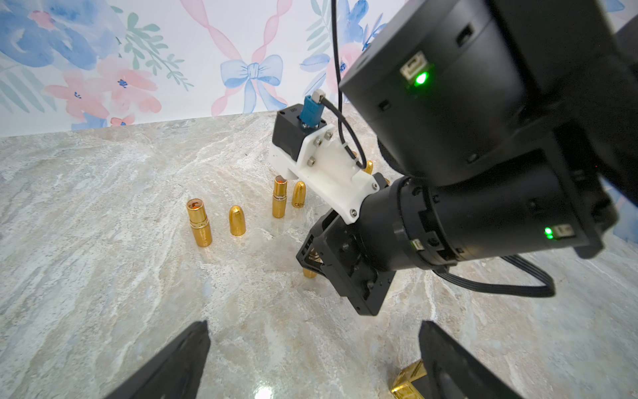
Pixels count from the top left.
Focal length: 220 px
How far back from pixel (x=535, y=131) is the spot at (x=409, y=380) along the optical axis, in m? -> From the viewpoint, the spot at (x=409, y=380) is farther than pixel (x=535, y=131) by approximately 0.100 m.
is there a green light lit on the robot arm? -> Yes, there are green lights lit on the arm.
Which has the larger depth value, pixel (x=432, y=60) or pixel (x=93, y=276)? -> Checking pixel (x=432, y=60) against pixel (x=93, y=276), the farther from the camera turns out to be pixel (x=93, y=276).
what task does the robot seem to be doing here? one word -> Grasping
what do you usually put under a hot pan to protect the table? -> A trivet
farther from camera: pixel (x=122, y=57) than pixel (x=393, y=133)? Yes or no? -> Yes
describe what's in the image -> A black robot arm with a white bracket reaches down to a marbled surface where several small gold cylindrical items stand, with a floral backdrop behind.
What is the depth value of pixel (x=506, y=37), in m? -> Measured from the camera, pixel (x=506, y=37) is 0.072 m away.
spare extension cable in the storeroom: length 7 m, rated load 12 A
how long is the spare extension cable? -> 7 m
